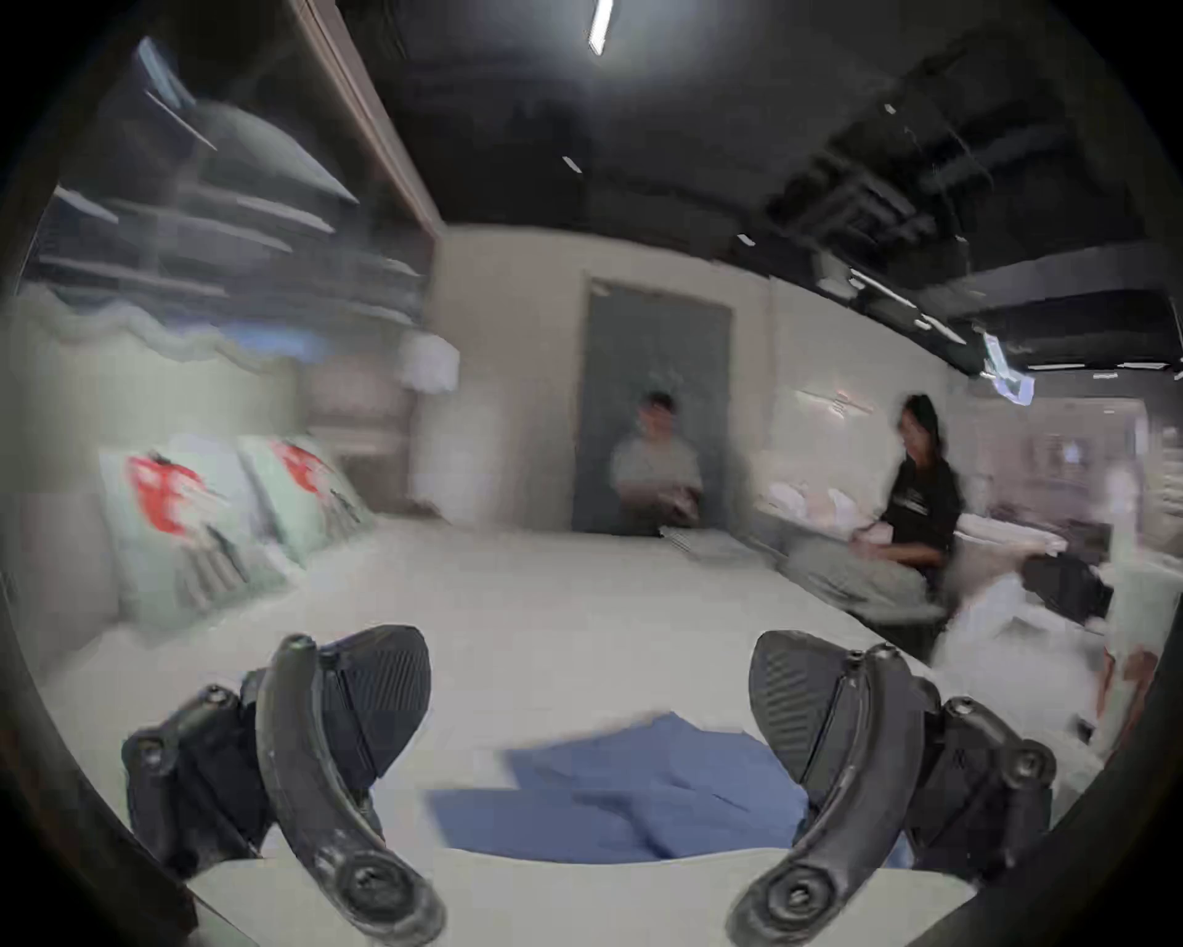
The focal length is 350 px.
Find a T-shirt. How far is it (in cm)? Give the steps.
Location: (642, 462)
Edges: (611, 462), (697, 464)
Span in the image = √((697 - 611)² + (464 - 462)²) = 86 px
Physical span ≈ 52.1 cm
Distance = focal length · physical span / span in the image = 350 · 52.1 / 86 = 212.0 cm
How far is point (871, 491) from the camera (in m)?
3.072
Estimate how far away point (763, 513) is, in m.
2.698
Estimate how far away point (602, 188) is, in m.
2.041
